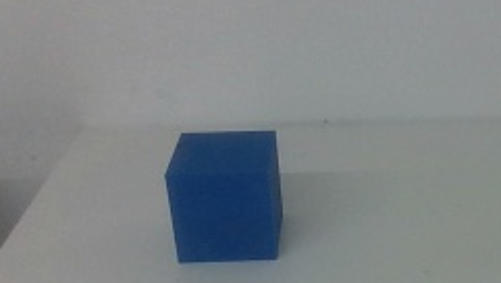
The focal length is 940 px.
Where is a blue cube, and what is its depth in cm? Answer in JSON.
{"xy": [223, 173], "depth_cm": 46.6}
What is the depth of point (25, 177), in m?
0.683
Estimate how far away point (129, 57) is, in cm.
63.6
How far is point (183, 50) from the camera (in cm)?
63.4
